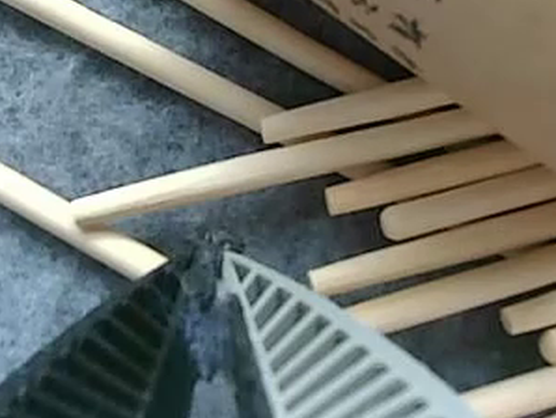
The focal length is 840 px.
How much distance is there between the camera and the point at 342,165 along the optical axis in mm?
134

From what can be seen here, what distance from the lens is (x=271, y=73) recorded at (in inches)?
5.58

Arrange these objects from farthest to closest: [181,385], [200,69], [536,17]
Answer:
[200,69], [181,385], [536,17]

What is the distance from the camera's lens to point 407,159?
137mm

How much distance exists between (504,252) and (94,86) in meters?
0.073

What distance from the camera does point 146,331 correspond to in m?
0.105

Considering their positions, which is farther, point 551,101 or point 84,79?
point 84,79

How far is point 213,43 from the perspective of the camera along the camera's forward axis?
0.142 meters

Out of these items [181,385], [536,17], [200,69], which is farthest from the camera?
[200,69]

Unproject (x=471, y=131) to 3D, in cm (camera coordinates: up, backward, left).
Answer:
(1.2, -13.4, -3.1)

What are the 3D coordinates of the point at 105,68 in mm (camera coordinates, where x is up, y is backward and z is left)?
(24, -140, 29)

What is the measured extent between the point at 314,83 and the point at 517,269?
1.76 inches

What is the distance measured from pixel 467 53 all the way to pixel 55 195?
73 mm

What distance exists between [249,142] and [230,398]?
4.1 cm

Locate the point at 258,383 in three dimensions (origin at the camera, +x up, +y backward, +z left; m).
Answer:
(-0.020, -0.099, 0.002)

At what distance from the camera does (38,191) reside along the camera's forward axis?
13.6 cm

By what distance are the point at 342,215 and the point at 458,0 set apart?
0.056m

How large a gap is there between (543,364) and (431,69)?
0.199ft

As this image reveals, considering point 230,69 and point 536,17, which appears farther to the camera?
point 230,69

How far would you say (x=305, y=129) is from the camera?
13.3cm

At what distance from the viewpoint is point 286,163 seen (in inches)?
5.24

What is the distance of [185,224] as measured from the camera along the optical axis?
13.9 cm
